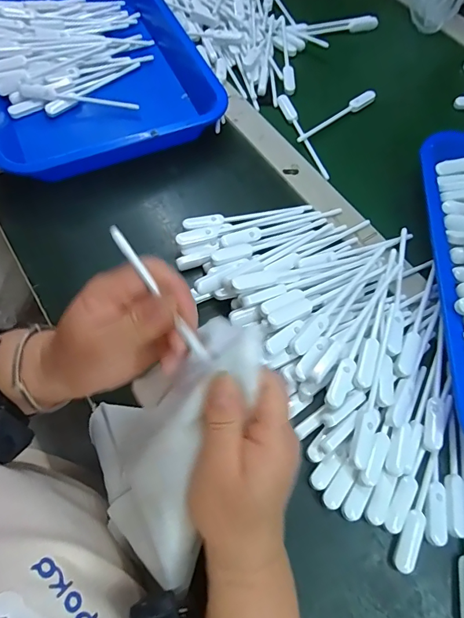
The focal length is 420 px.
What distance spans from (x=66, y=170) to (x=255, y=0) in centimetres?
43.1

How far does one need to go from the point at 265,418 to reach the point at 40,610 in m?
0.155

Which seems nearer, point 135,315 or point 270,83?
point 135,315

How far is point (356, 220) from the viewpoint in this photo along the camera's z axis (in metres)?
0.450

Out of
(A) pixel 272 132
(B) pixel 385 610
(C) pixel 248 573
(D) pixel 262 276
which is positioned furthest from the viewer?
(A) pixel 272 132

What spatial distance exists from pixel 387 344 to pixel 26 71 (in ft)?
1.735

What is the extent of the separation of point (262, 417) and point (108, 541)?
0.611 ft

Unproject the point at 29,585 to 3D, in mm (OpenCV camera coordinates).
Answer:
(-108, 149, 225)

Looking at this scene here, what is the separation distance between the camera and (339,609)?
0.962 ft

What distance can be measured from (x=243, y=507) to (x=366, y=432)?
0.134 metres

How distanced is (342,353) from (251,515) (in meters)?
0.159

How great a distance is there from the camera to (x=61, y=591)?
0.235m

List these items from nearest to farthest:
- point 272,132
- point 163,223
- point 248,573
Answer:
point 248,573 < point 163,223 < point 272,132

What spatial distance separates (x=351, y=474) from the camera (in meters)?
0.327

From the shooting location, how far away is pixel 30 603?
220 millimetres

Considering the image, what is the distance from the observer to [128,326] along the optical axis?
24.4 cm

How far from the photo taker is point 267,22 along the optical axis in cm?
59.2

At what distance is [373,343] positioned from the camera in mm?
354

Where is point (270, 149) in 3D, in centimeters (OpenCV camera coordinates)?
(4.7, -19.0, 49.4)

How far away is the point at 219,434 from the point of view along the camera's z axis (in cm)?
23.1

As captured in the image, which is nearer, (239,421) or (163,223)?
(239,421)

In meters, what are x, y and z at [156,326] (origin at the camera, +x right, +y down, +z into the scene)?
(-0.044, 0.011, 0.245)

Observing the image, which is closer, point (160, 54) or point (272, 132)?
point (272, 132)
